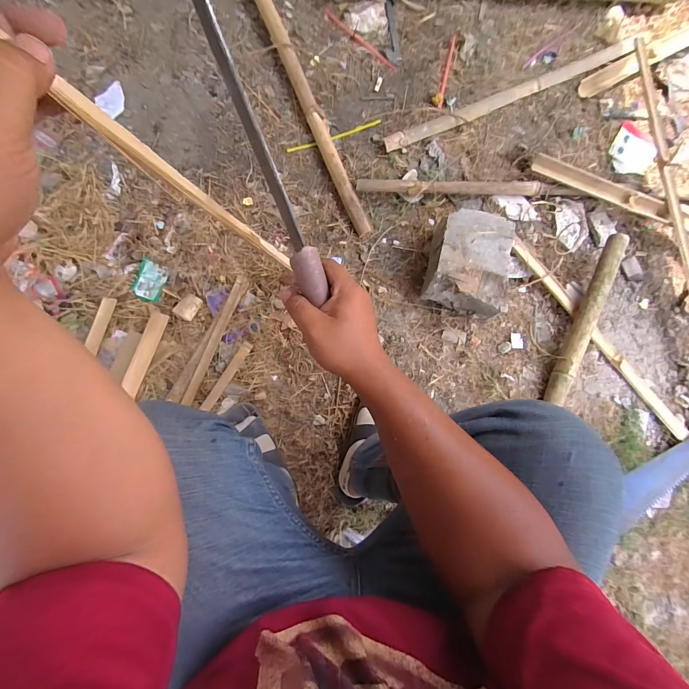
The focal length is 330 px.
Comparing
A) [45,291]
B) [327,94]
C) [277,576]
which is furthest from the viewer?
[327,94]

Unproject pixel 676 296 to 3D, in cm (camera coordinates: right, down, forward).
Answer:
(76.4, -11.0, 77.2)

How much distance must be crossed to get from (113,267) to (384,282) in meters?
0.591

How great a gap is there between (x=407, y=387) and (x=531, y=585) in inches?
6.86

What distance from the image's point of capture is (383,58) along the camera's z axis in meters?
0.808

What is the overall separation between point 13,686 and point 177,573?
9.7 centimetres

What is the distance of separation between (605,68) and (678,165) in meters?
0.301

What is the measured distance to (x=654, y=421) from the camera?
718mm

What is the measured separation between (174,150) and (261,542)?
81.4cm

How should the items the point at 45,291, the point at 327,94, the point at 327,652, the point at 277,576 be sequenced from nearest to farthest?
the point at 327,652 < the point at 277,576 < the point at 45,291 < the point at 327,94

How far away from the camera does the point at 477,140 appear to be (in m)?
0.785

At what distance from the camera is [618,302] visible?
77.2cm

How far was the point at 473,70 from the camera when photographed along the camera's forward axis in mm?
803

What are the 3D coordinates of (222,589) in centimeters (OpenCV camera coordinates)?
(-11.3, 22.7, 31.1)

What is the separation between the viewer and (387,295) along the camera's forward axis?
29.29 inches

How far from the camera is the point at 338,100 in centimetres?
79.3

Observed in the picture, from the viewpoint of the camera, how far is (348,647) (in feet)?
0.839

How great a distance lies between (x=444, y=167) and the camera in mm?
784

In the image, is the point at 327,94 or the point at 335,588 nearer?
the point at 335,588

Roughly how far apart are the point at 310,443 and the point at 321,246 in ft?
1.439

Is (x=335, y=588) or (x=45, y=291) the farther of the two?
(x=45, y=291)

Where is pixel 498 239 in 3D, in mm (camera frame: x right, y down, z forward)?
(311, -212, 678)
